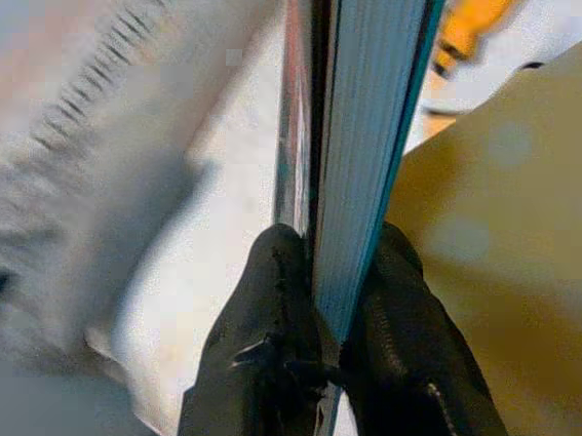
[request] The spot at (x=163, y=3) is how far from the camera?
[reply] 991 millimeters.
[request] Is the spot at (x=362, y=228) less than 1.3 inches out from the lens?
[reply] No.
